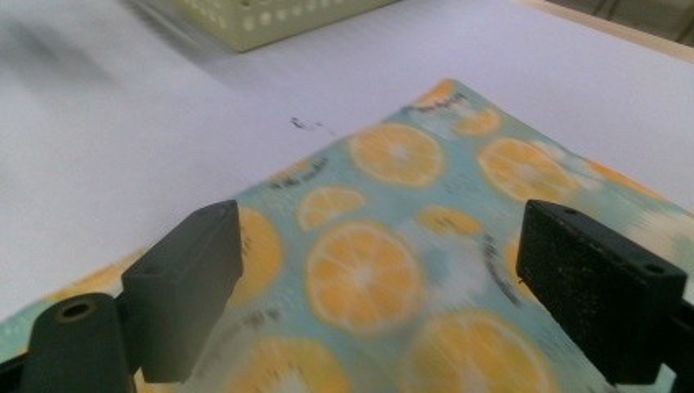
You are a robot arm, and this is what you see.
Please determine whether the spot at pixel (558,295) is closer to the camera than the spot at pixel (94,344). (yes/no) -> No
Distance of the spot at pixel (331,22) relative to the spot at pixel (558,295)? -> roughly 11.8 inches
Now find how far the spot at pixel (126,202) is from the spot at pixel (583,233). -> I get 7.5 inches.
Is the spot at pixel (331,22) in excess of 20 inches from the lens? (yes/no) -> No
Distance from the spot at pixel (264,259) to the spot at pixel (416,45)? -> I get 9.2 inches.
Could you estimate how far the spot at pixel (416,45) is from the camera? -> Looks like 11.8 inches.
